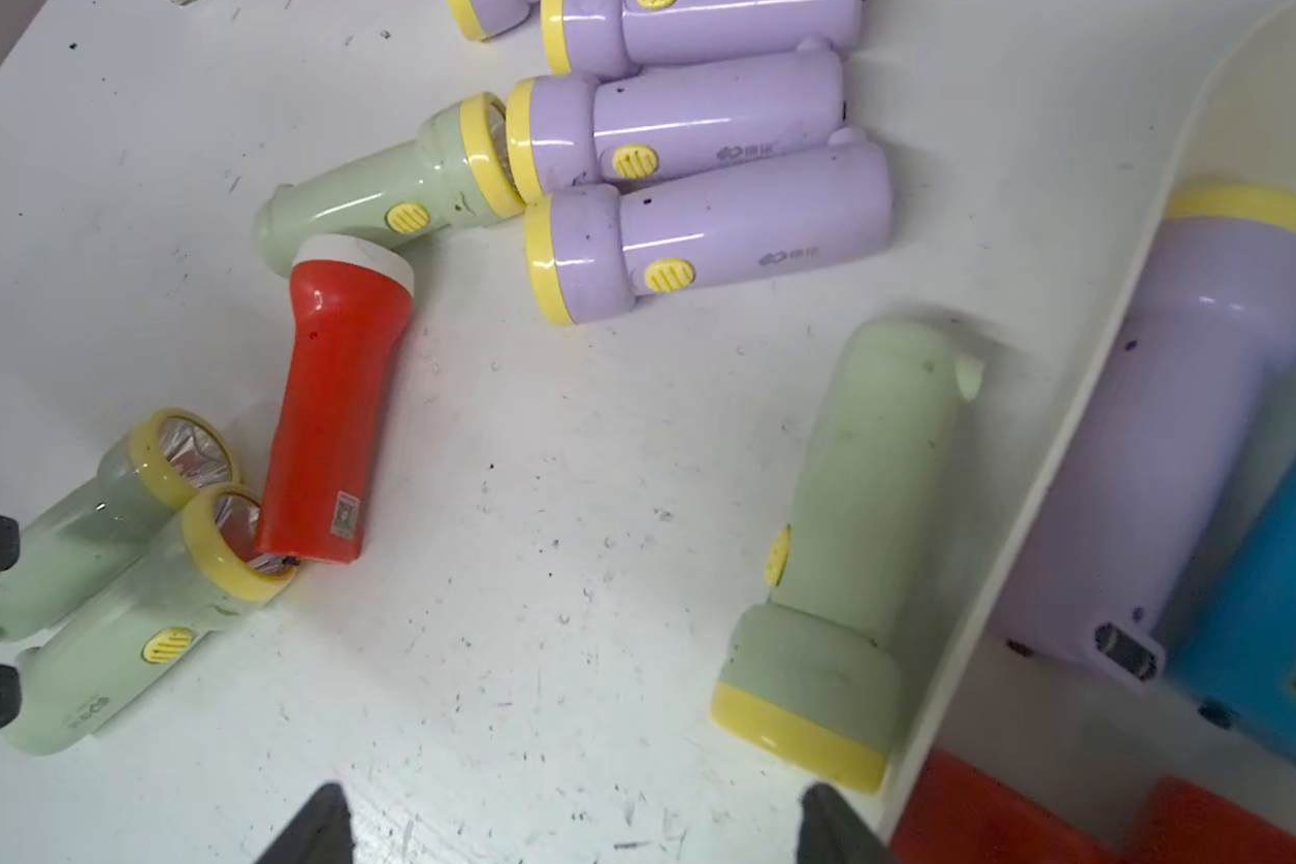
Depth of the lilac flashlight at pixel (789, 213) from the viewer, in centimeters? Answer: 22.6 centimeters.
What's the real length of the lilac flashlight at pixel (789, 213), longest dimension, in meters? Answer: I'd put the lilac flashlight at pixel (789, 213) at 0.119 meters.
